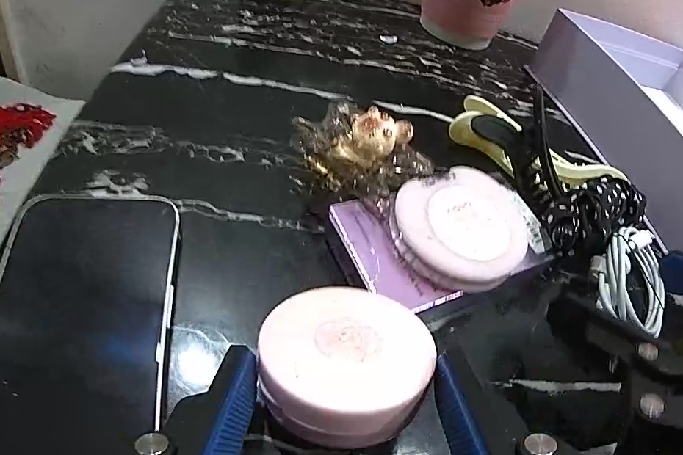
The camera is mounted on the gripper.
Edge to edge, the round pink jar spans four centimetres.
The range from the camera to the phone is thirteen centimetres.
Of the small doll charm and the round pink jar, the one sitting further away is the small doll charm.
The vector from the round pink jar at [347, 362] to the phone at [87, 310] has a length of nine centimetres.
